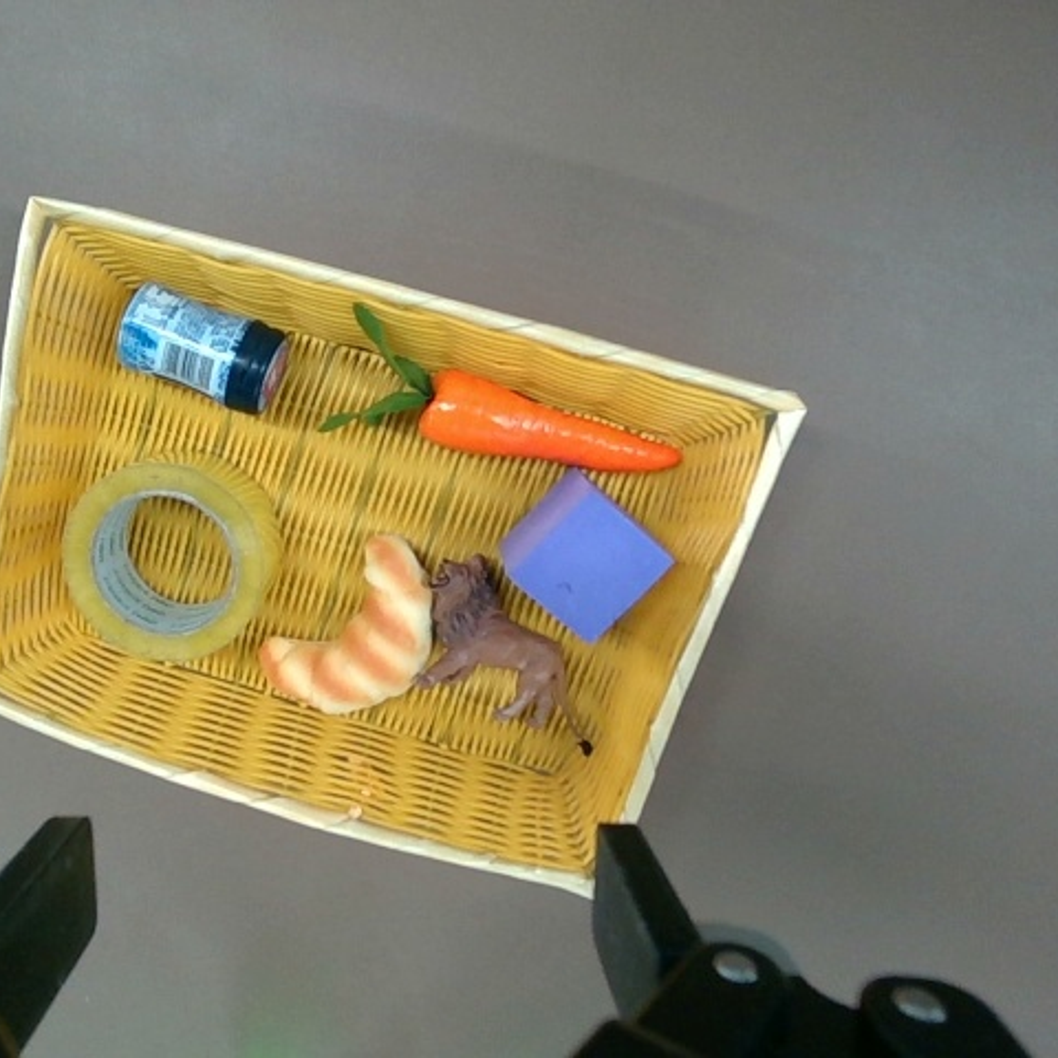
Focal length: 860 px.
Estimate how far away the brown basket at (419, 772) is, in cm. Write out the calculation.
Real span ≈ 28.9 cm
Edges: (281, 811), (420, 294)
Apparent span = sqrt((420 - 281)^2 + (811 - 294)^2) = 535 px
Depth = focal length * real span / apparent span = 860 * 28.9 / 535 = 46.5 cm
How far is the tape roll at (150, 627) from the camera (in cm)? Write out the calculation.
Real span ≈ 10.9 cm
Edges: (149, 463), (198, 655)
Apparent span = sqrt((198 - 149)^2 + (655 - 463)^2) = 198 px
Depth = focal length * real span / apparent span = 860 * 10.9 / 198 = 47.3 cm
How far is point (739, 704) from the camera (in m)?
0.507
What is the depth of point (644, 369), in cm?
40.3
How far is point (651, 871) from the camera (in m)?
0.129
